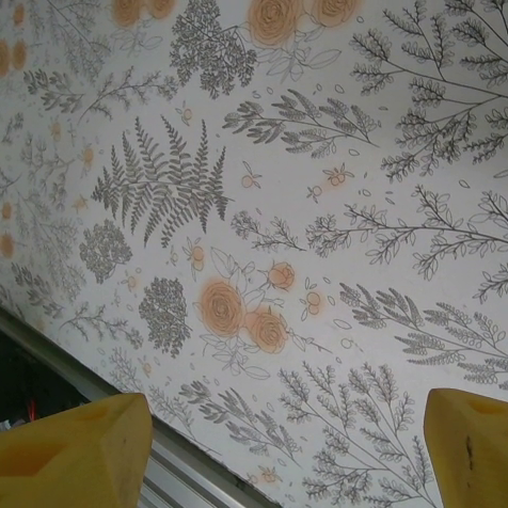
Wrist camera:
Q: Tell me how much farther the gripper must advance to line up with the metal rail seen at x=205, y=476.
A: In the pointing direction, the distance still to close between the jaws and the metal rail seen at x=205, y=476 is 5.4 in.
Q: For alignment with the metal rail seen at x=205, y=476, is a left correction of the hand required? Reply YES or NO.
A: YES
